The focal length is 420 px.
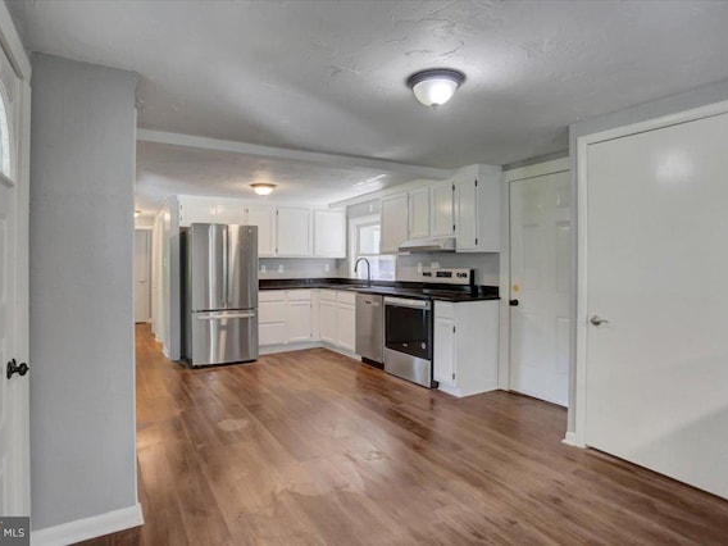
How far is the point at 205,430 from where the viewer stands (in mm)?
3116

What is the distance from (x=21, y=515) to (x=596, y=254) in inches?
132

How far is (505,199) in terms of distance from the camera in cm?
419

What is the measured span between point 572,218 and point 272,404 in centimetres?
283

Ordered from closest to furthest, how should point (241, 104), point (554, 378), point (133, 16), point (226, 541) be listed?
point (133, 16), point (226, 541), point (241, 104), point (554, 378)

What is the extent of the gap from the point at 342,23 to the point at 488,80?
91 centimetres

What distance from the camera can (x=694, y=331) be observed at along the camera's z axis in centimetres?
242

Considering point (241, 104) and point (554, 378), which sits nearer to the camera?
point (241, 104)

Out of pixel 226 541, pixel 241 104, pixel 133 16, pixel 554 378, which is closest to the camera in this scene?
pixel 133 16

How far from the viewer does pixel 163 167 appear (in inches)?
156

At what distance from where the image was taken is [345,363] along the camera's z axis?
17.2ft

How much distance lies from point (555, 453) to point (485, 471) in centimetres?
60

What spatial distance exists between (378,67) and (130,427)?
2136 mm

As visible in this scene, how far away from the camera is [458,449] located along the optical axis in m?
2.85

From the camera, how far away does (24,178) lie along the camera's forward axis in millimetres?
1732

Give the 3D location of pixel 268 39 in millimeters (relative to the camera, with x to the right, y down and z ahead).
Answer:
(-410, -999, 1781)

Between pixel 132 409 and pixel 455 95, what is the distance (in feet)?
7.89

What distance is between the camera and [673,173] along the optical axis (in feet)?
8.18

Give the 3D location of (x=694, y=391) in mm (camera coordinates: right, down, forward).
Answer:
(1851, 666, 2419)

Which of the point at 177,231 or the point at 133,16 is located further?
the point at 177,231

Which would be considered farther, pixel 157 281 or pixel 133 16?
pixel 157 281

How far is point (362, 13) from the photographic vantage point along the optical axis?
5.30ft

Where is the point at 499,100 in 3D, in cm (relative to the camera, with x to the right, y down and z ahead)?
(79, -102, 250)
